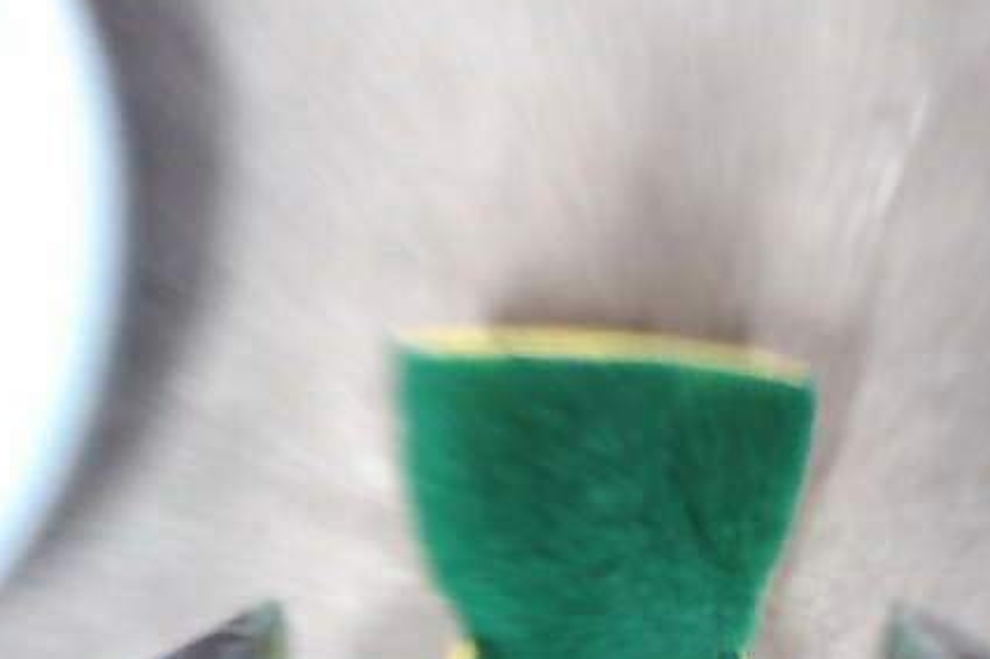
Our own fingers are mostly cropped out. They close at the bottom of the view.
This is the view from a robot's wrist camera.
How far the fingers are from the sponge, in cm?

roughly 3 centimetres

